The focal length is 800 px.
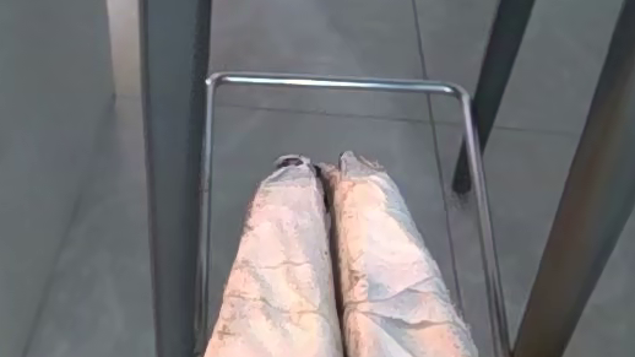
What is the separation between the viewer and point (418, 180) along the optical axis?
3.733 ft

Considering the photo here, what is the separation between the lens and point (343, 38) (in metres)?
1.404

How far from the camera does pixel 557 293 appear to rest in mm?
668

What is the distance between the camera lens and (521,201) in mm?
1123

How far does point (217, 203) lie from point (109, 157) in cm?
17.2

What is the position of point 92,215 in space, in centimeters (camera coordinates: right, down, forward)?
(-29.0, 4.8, 101.0)

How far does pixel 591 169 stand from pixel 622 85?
7.1cm

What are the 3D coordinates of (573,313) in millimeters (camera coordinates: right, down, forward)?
(212, 113, 678)

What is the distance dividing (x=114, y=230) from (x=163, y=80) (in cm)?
51.1

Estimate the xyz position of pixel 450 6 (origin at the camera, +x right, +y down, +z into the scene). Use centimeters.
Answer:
(24.1, -31.3, 151.7)

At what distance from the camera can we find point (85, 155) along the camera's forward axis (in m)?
1.062

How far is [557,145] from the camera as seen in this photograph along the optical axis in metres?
1.231

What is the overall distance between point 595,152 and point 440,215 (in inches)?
19.70

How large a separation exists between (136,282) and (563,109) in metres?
0.741

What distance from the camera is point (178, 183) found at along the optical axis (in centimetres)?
58.0

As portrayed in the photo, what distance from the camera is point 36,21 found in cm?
80.4

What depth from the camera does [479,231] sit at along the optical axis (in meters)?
1.065
